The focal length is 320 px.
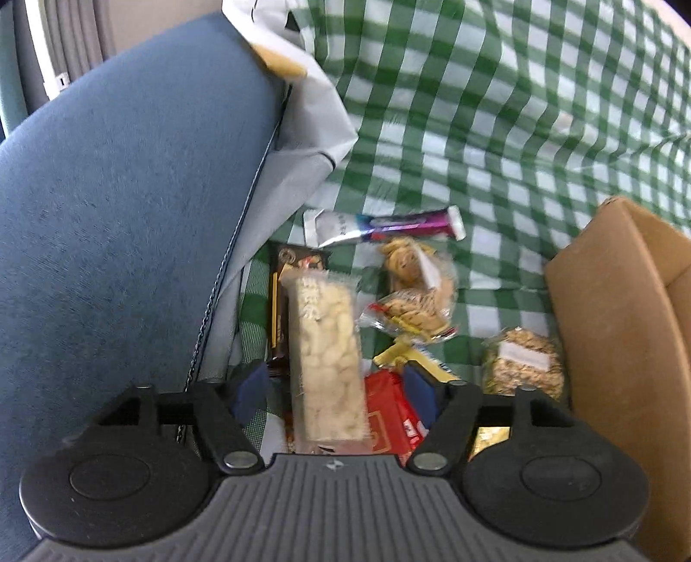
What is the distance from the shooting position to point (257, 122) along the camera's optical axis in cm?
24.8

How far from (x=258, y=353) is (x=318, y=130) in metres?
0.223

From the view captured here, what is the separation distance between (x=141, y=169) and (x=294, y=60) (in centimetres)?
19.0

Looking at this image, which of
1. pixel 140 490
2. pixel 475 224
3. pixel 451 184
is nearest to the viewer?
pixel 140 490

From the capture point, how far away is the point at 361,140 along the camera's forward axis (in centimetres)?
36.9

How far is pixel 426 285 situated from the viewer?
22.7 centimetres

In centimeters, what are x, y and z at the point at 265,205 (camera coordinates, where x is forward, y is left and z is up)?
(26.6, 6.2, 7.2)

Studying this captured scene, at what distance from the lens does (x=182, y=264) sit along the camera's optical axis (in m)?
0.167

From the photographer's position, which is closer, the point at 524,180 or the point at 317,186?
the point at 317,186

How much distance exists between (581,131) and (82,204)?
1.907ft

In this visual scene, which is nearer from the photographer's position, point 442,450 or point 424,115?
point 442,450

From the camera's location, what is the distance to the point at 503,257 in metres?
0.312

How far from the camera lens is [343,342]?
194 mm

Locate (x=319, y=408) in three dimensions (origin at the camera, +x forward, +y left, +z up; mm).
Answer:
(168, 10, -66)

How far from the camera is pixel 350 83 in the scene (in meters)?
0.362

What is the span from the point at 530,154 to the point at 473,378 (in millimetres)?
372

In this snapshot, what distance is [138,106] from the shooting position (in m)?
0.137

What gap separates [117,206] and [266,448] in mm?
153

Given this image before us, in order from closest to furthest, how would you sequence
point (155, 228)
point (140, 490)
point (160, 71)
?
point (140, 490)
point (155, 228)
point (160, 71)

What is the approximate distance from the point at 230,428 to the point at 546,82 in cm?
52.1

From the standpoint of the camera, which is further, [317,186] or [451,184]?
[451,184]

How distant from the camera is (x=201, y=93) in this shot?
0.580ft

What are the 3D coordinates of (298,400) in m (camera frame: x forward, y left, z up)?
(0.174, 0.022, -0.064)
